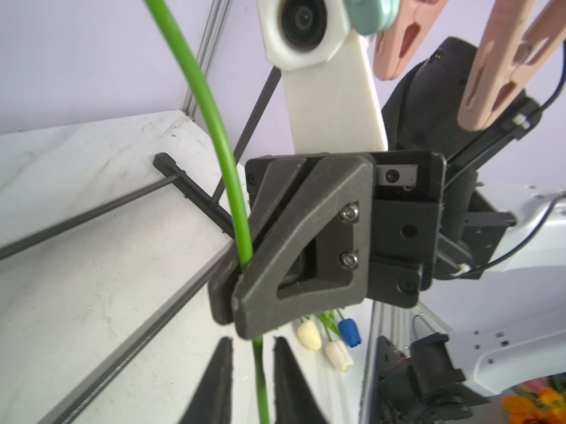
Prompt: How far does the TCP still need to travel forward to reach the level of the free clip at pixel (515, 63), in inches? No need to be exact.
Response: About 3 in, forward only.

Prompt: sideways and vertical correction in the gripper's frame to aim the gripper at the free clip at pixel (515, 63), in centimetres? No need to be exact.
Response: It's 12 cm right and 10 cm up.

